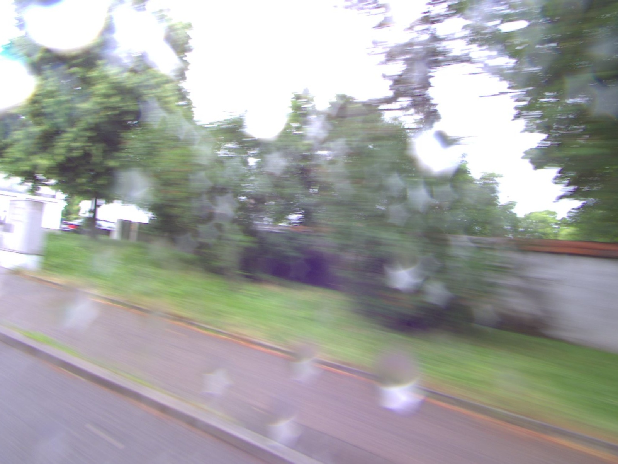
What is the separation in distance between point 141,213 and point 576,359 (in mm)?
9480

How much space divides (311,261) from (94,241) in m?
7.70

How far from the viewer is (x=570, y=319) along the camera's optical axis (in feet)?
22.5

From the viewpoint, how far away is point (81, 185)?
10.9 m

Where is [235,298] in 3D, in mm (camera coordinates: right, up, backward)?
(-1287, -1131, -6664)

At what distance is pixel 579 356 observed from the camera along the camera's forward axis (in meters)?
5.68

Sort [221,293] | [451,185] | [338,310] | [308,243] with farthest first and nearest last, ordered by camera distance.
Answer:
[308,243]
[221,293]
[338,310]
[451,185]

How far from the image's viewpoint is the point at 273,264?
505 inches

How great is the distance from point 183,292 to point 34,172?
6.96 metres

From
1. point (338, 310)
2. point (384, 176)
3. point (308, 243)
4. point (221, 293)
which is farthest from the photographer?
point (308, 243)

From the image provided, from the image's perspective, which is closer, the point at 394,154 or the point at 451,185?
the point at 394,154

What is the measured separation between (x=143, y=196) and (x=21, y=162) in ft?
16.4

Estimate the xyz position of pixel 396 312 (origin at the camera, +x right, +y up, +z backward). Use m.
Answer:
(1.41, -1.25, -6.07)

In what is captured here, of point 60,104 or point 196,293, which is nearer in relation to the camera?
point 196,293

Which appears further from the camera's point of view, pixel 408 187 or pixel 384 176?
pixel 408 187

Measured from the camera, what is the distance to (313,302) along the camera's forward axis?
7.04 meters

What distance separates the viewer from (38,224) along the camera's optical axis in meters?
8.01

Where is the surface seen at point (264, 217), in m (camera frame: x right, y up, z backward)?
(-1.02, 0.31, -8.78)

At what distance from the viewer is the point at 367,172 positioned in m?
5.48

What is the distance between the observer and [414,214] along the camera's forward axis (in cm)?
589

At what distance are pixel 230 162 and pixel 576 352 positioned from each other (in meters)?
7.18

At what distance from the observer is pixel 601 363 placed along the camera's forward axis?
211 inches

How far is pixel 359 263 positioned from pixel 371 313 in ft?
3.11
